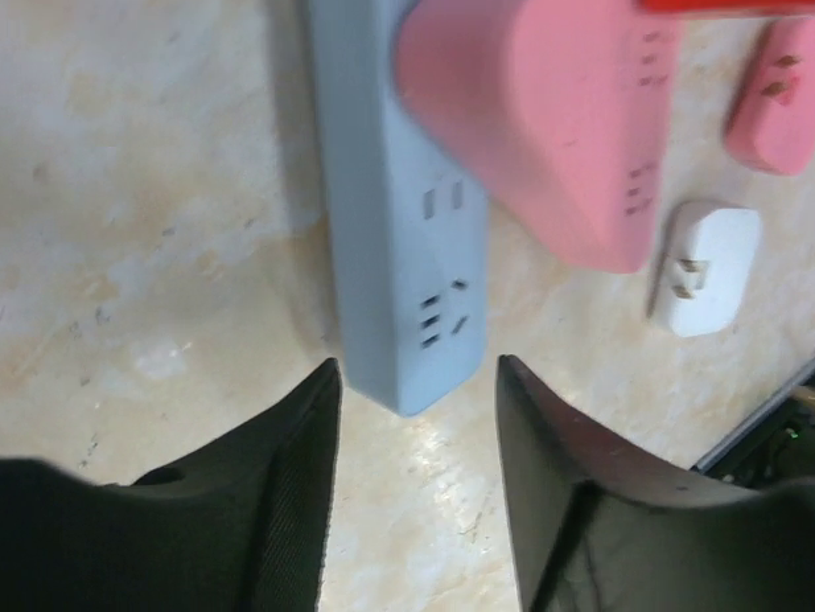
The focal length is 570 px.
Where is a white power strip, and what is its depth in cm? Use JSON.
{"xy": [406, 201], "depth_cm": 14.8}
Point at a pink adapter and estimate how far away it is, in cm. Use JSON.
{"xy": [538, 62], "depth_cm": 12.5}
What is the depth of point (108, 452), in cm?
16.5
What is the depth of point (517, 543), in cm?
11.9
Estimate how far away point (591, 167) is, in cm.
16.0
